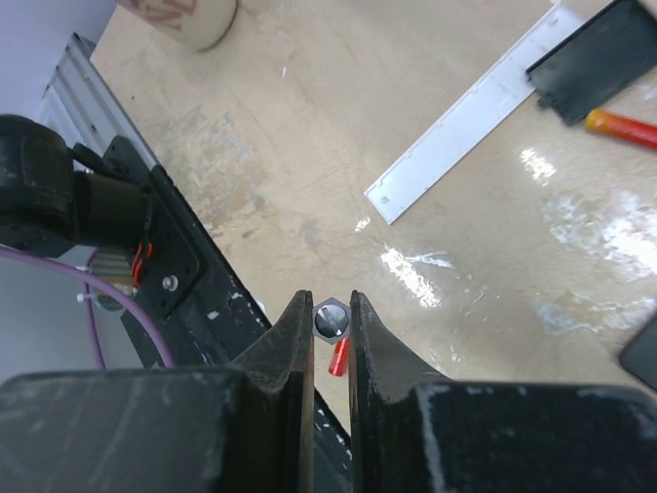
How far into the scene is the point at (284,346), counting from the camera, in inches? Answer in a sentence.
The estimated depth of the point at (284,346) from the camera is 3.7 in.

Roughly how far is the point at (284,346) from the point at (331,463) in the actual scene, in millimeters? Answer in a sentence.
The distance of the point at (284,346) from the point at (331,463) is about 202 mm.

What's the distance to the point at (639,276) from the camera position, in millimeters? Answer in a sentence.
The estimated depth of the point at (639,276) from the camera is 189 mm.

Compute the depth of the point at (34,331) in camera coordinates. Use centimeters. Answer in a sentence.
The depth of the point at (34,331) is 47.4 cm.

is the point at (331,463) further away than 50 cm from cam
No

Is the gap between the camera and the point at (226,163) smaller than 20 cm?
No

